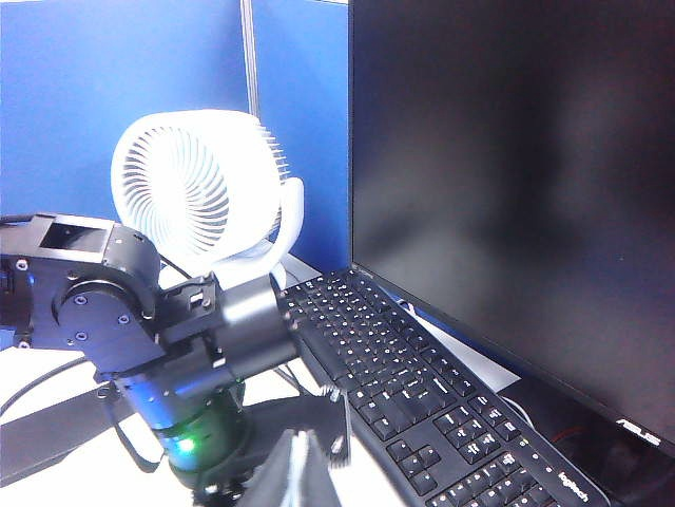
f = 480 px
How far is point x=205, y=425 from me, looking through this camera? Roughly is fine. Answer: 305 millimetres.
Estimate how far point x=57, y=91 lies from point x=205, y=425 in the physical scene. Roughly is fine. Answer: 499 millimetres.
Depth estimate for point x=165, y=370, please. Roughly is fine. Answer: 279 millimetres.
